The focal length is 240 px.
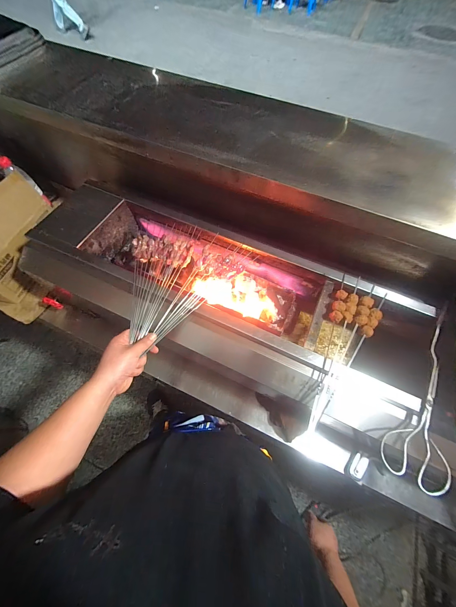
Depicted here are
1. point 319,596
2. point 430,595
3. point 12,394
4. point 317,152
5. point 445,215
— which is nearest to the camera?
point 319,596

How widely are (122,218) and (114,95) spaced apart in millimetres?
282

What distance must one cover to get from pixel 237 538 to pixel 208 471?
0.095m

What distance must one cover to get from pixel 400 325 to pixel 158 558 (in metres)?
0.669

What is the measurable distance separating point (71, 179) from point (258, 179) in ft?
3.052

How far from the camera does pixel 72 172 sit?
0.983 meters

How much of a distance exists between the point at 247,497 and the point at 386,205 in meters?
0.524

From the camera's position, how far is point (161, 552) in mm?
211

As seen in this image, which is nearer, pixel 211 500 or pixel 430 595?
pixel 211 500

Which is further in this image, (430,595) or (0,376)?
(0,376)

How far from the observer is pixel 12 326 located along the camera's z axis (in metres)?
1.496

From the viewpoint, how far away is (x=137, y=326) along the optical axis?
1.628ft

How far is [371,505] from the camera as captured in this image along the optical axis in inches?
46.18

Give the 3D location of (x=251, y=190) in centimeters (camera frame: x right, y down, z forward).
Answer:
(4.9, -23.4, 49.0)

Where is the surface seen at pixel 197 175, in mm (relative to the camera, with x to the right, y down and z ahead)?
(-67, -277, 511)

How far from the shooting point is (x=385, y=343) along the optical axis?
668 millimetres

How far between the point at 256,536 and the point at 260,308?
1.438 feet

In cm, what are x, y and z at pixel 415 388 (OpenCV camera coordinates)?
(46.6, 21.1, 58.8)

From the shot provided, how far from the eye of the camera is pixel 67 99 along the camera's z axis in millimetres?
551

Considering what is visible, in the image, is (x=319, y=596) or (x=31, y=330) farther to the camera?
(x=31, y=330)

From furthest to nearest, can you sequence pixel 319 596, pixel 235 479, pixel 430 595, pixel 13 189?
pixel 430 595 → pixel 13 189 → pixel 235 479 → pixel 319 596

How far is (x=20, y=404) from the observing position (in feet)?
4.375

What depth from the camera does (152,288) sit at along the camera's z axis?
0.535 m
